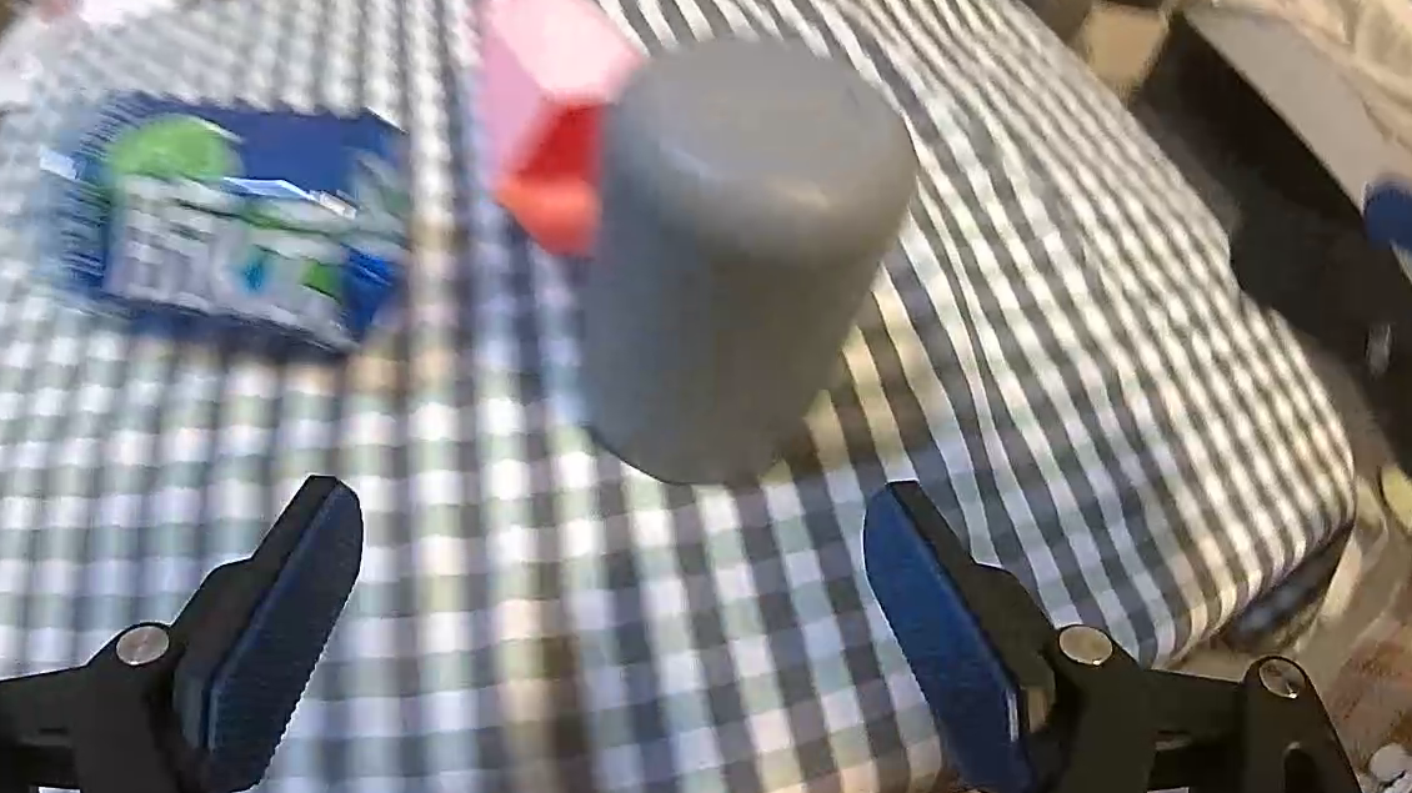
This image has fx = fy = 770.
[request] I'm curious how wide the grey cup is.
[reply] 2.3 inches
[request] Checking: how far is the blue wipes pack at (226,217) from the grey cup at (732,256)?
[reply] 5.0 inches
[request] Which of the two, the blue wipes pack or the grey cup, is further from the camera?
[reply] The blue wipes pack
